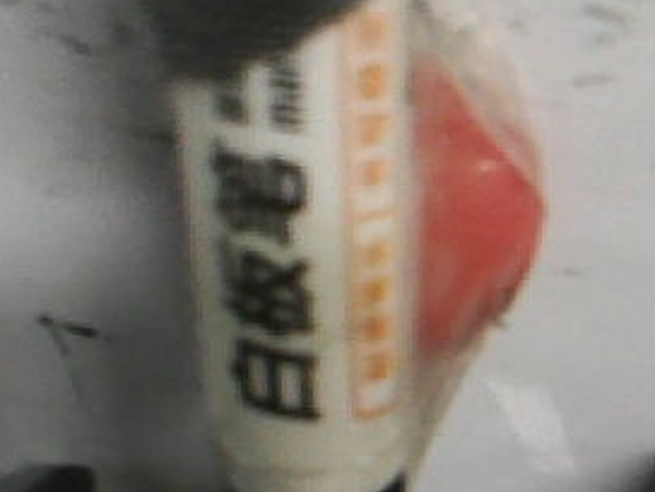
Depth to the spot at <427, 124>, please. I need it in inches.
Around 3.3 inches
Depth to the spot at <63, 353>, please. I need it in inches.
Around 4.5 inches
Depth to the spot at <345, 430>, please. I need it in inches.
Around 3.4 inches
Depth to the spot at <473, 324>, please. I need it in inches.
Around 3.8 inches
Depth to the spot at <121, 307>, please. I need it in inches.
Around 4.4 inches
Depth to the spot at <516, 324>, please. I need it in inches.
Around 4.3 inches
